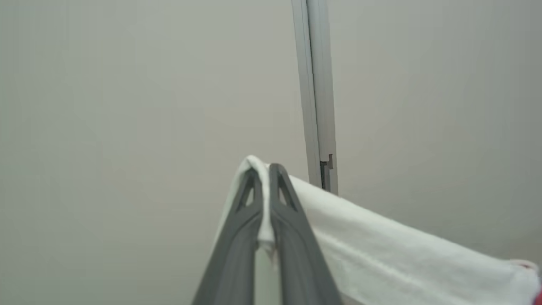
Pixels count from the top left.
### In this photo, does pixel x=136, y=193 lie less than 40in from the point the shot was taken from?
yes

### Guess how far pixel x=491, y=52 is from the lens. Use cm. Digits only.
59.4

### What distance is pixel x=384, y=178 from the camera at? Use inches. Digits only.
23.5

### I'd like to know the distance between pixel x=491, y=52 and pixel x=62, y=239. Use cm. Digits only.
98.6

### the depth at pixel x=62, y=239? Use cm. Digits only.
45.2

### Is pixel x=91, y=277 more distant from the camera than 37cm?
yes

